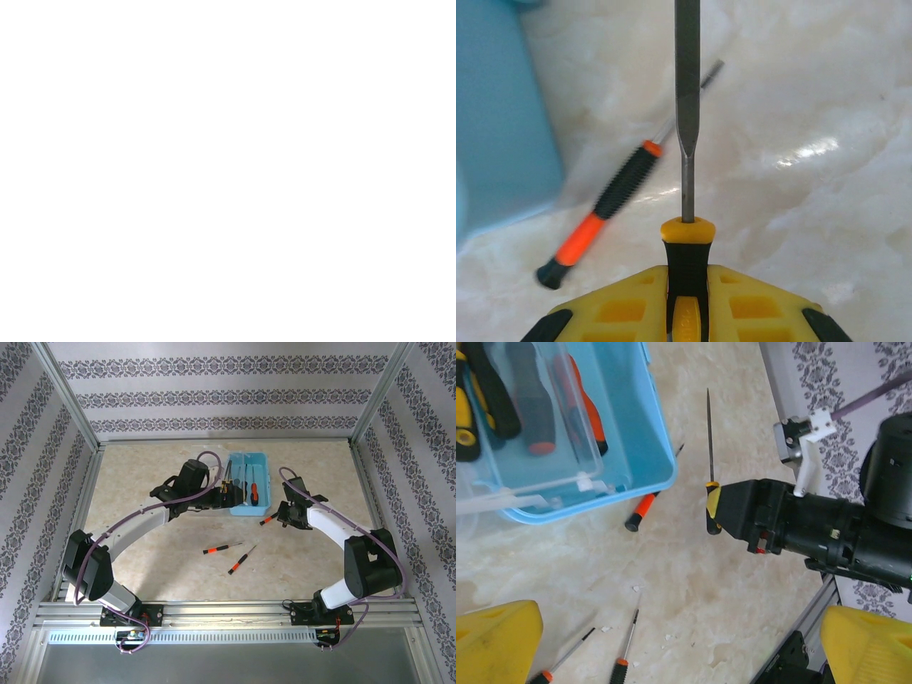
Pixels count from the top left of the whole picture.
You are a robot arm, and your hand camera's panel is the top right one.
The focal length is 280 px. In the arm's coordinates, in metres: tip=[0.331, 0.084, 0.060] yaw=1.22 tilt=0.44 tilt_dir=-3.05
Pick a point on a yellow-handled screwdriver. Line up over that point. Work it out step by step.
Yellow-handled screwdriver: pixel (684, 142)
Going straight down, the gripper lands at: (685, 279)
Error right in the image ≈ 0.001 m
Error up in the image ≈ 0.045 m
Image right, in the arm's axes = (cos(yaw), sin(yaw)) = (cos(1.22), sin(1.22)) = (0.344, 0.939)
Image up, in the arm's axes = (-sin(yaw), cos(yaw)) = (-0.939, 0.344)
Move = error right * image right + error up * image up = 0.001 * (0.344, 0.939) + 0.045 * (-0.939, 0.344) = (-0.042, 0.016) m
New position = tip + move = (0.331, 0.084) + (-0.042, 0.016) = (0.289, 0.100) m
Distance to move = sqrt((-0.042)^2 + 0.016^2) = 0.045 m
Already lined up (within 0.02 m)? 0.045 >= 0.02, so no
